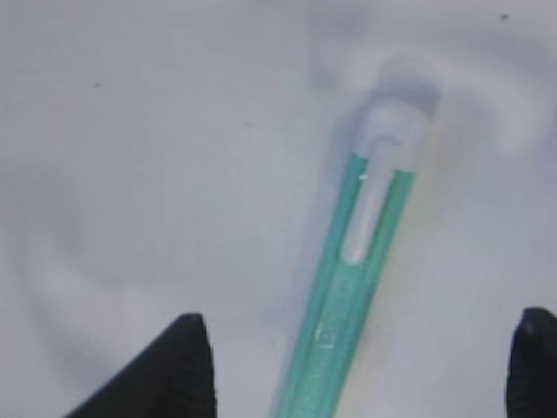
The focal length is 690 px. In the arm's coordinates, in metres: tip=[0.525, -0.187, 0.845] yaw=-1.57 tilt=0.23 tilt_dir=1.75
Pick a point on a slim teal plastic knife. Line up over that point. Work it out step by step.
Slim teal plastic knife: at (376, 185)
Spot straight below the gripper: (389, 229)
Gap right in the image ≈ -0.003 m
Gap up in the image ≈ 0.011 m
Image right, in the arm's axes = (cos(yaw), sin(yaw)) = (cos(-1.57), sin(-1.57)) = (0.001, -1.000)
Image up, in the arm's axes = (-sin(yaw), cos(yaw)) = (1.000, 0.001)
Move = gap right * image right + gap up * image up = -0.003 * (0.001, -1.000) + 0.011 * (1.000, 0.001) = (0.011, 0.003) m
New position = tip + move = (0.525, -0.187) + (0.011, 0.003) = (0.536, -0.184) m
Distance to move = sqrt(0.011^2 + 0.003^2) = 0.011 m
Lined up before moving (within 0.02 m)? 0.011 < 0.02, so yes
